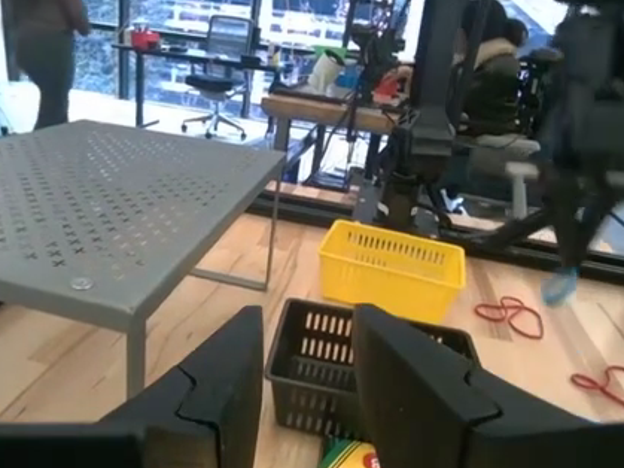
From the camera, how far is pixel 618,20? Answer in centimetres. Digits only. 38.1
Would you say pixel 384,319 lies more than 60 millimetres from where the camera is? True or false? true
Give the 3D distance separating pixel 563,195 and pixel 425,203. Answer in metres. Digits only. 0.335
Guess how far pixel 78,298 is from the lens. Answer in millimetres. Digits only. 194
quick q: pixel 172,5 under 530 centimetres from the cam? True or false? true
